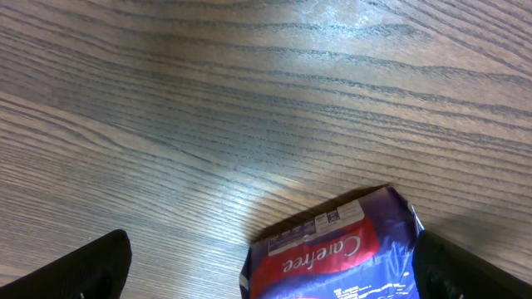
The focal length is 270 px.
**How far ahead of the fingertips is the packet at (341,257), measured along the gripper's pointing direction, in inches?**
roughly 1.9 in

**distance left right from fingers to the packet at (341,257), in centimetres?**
4.6 cm right

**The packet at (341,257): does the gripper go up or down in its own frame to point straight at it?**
down

